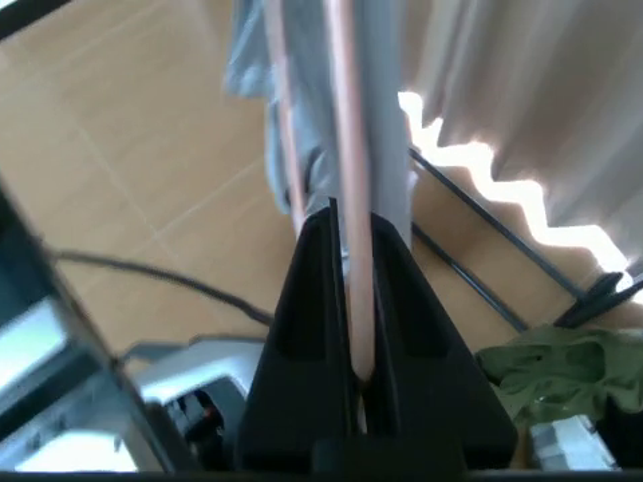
**Quick one: depth of pixel x=434, y=121, in m?**
1.14m

**Determine whether pixel x=190, y=162 is positioned at a distance of less than 1.1m from the camera.**
no

**From the camera's viewpoint, is pixel x=35, y=40 closer in than pixel x=527, y=297?**
no

**What's the distance from my viewpoint to pixel x=598, y=118, in m?**
0.80m

**From pixel x=434, y=121, how far is pixel x=122, y=238, in m?**
0.93m

**Depth to pixel x=122, y=238, please. (Unit: m)**
1.24m

**Can you estimate how far pixel x=527, y=297 is from pixel x=190, y=162, in m?**
1.02m

